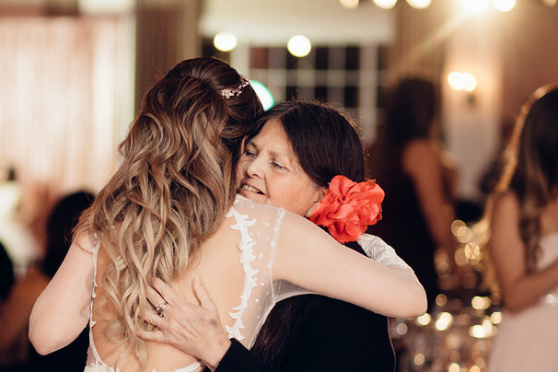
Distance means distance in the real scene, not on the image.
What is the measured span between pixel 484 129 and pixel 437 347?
7195 millimetres

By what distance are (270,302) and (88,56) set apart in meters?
9.39

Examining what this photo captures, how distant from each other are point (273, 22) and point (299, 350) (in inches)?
376

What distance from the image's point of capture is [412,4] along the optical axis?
9809 millimetres

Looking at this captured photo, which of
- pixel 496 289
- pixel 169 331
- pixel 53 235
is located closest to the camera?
pixel 169 331

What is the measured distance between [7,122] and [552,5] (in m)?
5.64

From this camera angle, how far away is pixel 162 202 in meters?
1.63

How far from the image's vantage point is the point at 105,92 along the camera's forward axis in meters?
10.7

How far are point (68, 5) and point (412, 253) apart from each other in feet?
23.8

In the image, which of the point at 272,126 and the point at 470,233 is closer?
the point at 272,126

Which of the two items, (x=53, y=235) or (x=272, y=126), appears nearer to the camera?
(x=272, y=126)

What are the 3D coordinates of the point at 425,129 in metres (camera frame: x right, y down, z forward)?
(0.66, -0.25, 4.62)

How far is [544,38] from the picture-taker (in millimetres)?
10300

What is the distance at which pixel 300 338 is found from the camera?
171cm

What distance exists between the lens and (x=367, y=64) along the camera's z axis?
11.1m

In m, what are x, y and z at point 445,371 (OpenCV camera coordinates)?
(0.54, 0.60, 3.29)

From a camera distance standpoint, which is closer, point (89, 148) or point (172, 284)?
point (172, 284)

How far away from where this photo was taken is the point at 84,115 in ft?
35.1

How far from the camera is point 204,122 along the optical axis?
1.66 meters

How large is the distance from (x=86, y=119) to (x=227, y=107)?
363 inches

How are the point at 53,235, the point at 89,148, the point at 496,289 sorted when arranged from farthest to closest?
1. the point at 89,148
2. the point at 53,235
3. the point at 496,289

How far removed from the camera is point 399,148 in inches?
183

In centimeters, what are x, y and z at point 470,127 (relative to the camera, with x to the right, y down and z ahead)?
(191, -58, 1026)
